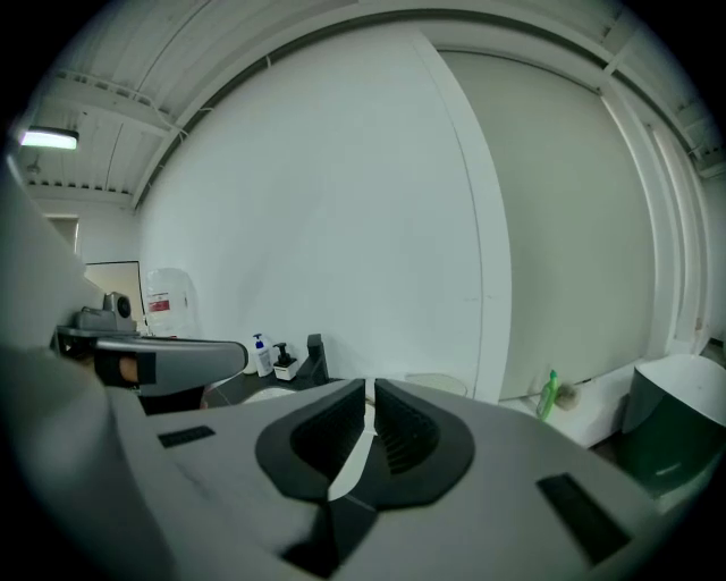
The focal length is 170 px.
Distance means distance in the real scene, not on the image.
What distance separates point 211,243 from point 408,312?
1.01m

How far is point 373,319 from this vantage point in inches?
20.78

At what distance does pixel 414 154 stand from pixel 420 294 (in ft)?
1.45

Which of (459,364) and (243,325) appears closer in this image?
(459,364)

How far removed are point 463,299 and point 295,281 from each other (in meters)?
0.55

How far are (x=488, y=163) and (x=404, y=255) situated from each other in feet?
1.34

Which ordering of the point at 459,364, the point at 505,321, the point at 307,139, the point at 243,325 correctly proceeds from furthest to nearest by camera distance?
the point at 243,325
the point at 307,139
the point at 459,364
the point at 505,321

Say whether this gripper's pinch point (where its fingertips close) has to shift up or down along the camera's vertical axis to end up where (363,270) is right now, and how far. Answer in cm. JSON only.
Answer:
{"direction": "up", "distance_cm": 11.6}

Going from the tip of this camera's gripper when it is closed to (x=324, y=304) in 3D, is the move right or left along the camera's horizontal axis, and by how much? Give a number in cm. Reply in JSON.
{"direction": "left", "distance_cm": 12.5}

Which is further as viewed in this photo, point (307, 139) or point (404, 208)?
point (307, 139)

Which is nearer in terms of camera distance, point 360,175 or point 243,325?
point 360,175

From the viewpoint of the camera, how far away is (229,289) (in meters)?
0.69

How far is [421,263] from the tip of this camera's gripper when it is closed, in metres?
0.43

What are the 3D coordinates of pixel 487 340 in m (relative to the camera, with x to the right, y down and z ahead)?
(0.371, 0.151, 0.443)

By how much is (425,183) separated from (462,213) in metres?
0.14

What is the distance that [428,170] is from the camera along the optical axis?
1.453 feet

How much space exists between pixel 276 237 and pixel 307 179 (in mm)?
245

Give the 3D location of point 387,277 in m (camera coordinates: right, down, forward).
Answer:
(0.068, -0.041, 0.505)

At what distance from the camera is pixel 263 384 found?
56.0 cm

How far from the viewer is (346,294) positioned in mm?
541

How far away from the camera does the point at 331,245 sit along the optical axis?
540 millimetres

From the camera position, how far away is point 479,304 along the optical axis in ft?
1.46

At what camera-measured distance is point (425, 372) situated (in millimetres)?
501

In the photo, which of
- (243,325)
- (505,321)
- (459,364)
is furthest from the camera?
(243,325)

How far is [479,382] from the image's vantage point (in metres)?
0.46

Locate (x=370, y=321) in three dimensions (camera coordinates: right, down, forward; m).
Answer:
(0.019, 0.096, 0.531)

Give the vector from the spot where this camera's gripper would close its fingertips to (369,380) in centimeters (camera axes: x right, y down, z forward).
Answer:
(2.3, 24.4, 42.2)
